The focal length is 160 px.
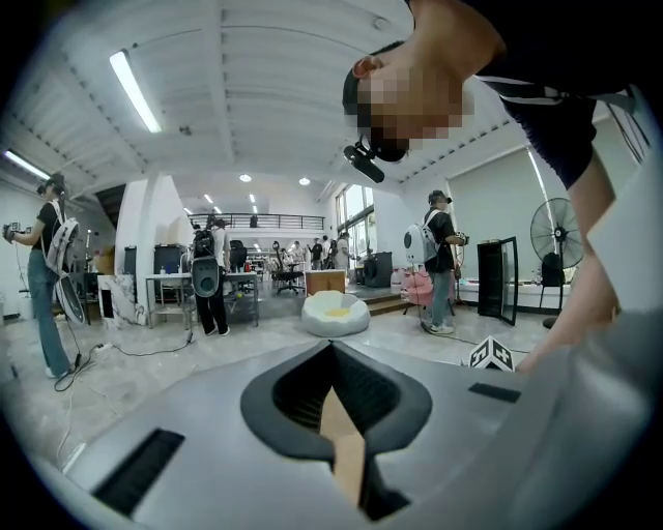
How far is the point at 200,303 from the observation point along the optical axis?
1.557 m

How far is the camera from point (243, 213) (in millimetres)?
4636

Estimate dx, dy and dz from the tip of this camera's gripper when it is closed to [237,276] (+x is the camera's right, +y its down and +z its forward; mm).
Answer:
(-1317, 128, 1909)

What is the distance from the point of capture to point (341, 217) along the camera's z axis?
543.0cm

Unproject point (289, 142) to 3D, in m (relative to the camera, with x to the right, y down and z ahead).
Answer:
(-0.682, -2.045, 2.180)

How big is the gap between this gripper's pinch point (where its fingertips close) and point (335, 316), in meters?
1.841

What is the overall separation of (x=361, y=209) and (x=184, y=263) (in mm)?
5041

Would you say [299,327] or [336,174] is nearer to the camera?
[299,327]

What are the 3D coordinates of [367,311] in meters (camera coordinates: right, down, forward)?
(0.478, 0.610, 1.948)

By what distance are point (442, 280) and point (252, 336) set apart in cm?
230.6

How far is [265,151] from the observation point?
232.1 cm

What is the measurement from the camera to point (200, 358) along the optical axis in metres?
1.057

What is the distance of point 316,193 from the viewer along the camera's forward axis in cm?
508.8

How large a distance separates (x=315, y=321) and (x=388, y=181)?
11.722 feet

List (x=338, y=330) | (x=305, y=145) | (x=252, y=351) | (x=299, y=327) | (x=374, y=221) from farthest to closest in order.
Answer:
(x=374, y=221) > (x=305, y=145) > (x=299, y=327) > (x=338, y=330) > (x=252, y=351)

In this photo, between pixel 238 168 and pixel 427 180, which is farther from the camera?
pixel 427 180

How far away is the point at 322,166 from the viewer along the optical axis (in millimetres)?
2837

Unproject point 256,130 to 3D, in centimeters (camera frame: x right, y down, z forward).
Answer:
(-112.5, -203.6, 181.4)

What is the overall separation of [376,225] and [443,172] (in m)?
2.430

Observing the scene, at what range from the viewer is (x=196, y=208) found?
4405 mm

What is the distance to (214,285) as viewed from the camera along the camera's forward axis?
153.5 centimetres

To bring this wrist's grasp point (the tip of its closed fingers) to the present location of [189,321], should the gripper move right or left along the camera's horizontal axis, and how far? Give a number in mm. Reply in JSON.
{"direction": "left", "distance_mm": 2123}

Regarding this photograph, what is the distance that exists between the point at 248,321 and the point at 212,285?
0.965m

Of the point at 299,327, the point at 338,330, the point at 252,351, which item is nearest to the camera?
the point at 252,351

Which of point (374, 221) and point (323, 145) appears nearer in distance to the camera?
point (323, 145)

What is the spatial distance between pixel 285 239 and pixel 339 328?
13.298 feet

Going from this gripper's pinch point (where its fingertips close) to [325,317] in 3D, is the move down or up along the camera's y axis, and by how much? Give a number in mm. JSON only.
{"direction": "down", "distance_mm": 597}
